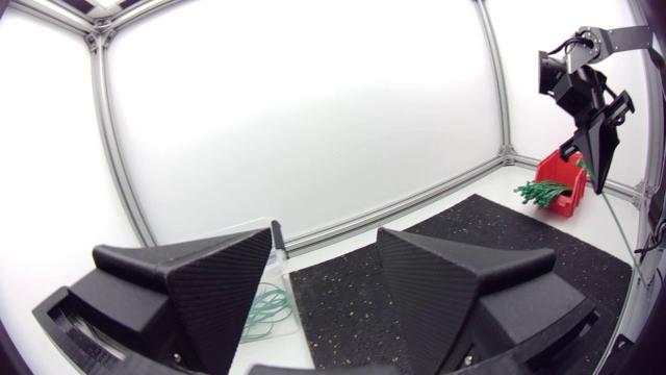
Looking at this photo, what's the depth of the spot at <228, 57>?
Looks like 505 mm.
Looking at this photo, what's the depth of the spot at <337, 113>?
Looks like 608 mm.
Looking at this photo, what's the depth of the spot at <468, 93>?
Looks like 715 mm.
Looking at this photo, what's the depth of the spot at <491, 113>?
Looks like 766 mm.
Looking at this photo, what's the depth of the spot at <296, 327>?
Looks like 362 mm.
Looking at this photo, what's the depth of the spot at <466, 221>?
Looks like 526 mm.
